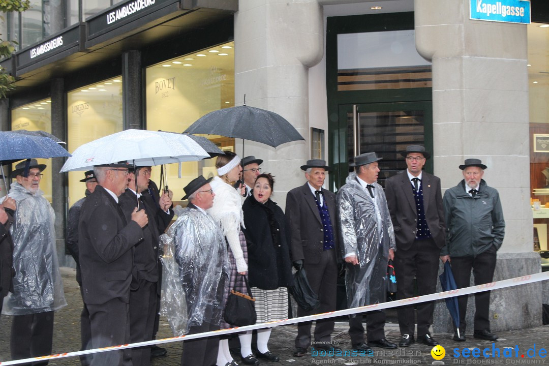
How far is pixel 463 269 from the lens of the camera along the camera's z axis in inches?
306

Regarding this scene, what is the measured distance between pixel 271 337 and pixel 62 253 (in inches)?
350

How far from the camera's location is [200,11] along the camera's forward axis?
31.8 ft

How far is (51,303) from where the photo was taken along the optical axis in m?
6.44

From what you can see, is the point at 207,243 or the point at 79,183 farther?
the point at 79,183

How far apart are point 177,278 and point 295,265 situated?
5.32 ft

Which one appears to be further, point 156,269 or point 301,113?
point 301,113

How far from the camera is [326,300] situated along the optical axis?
7.39 meters

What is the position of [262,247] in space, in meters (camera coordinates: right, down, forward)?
(-0.12, 0.67, 6.92)

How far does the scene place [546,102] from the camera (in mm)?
9273

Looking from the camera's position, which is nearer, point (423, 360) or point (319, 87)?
point (423, 360)

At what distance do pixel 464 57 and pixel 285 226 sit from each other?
3256mm

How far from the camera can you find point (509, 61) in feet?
27.8

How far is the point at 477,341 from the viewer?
25.3 feet

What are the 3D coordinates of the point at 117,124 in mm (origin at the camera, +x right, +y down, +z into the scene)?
(-3307, -1234, 13977)

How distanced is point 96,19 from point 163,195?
6.28 meters

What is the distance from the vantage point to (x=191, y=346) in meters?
5.96

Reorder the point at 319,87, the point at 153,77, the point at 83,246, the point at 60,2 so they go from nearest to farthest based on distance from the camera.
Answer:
the point at 83,246, the point at 319,87, the point at 153,77, the point at 60,2

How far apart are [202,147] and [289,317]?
115 inches

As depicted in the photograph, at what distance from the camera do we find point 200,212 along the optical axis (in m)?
6.07

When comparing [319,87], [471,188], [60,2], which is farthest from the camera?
[60,2]

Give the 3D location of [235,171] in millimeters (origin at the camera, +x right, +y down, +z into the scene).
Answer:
(-403, -122, 6805)

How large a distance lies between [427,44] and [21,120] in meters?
13.4
